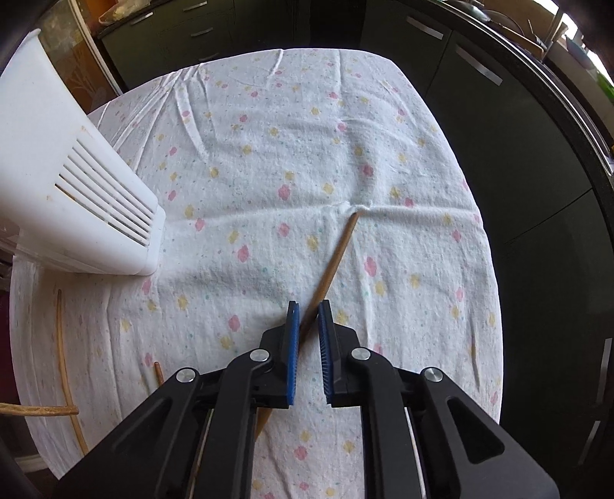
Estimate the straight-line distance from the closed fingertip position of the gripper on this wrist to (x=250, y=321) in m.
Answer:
0.033

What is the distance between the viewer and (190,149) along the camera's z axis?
0.550 ft

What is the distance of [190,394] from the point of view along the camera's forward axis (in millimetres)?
56

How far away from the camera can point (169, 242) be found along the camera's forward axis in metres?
0.144

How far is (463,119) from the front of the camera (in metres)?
0.363

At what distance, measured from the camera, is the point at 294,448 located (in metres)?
0.106

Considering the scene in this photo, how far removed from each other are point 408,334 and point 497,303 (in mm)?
81

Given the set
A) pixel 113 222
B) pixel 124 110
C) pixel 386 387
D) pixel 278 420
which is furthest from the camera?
pixel 124 110

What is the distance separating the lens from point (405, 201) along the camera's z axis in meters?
0.151

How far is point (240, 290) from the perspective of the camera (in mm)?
134

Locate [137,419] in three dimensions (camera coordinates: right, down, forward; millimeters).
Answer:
(-47, 46, 41)

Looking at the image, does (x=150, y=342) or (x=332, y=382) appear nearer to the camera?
(x=332, y=382)

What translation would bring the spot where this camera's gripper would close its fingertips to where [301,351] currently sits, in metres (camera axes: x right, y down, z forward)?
(-0.003, 0.018, -0.004)

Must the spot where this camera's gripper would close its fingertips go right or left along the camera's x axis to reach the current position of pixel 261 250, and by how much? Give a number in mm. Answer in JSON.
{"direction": "left", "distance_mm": 27}

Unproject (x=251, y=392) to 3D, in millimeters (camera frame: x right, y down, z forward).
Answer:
(-16, 42, 62)

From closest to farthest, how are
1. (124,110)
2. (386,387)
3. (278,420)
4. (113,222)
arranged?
1. (386,387)
2. (113,222)
3. (278,420)
4. (124,110)

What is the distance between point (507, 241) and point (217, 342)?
526 mm

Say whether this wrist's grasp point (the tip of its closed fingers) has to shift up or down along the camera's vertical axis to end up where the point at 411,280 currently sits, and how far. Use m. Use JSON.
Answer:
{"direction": "up", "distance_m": 0.020}

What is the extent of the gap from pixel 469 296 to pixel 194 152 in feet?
0.770

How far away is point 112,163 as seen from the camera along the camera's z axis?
8.3cm

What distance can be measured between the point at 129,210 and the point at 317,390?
14.7 cm

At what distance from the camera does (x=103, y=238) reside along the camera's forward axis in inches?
3.26

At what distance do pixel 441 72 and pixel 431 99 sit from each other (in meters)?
0.087

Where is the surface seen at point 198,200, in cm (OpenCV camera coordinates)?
(-7.5, -3.8, 15.2)

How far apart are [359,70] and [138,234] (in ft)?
0.889

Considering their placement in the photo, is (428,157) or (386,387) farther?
(428,157)

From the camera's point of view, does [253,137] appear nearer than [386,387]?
No
